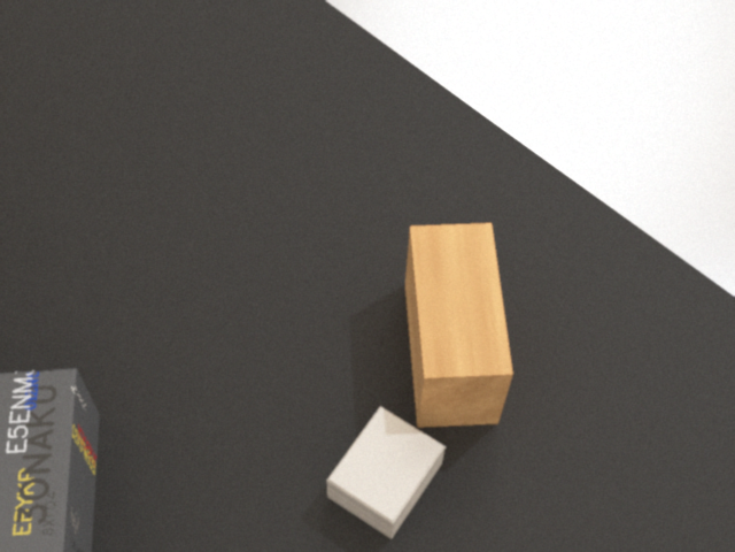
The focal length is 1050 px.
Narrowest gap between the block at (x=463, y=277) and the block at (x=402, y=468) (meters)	0.006
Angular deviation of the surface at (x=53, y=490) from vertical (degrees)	90
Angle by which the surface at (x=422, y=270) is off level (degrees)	0
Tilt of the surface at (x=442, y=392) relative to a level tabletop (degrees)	90
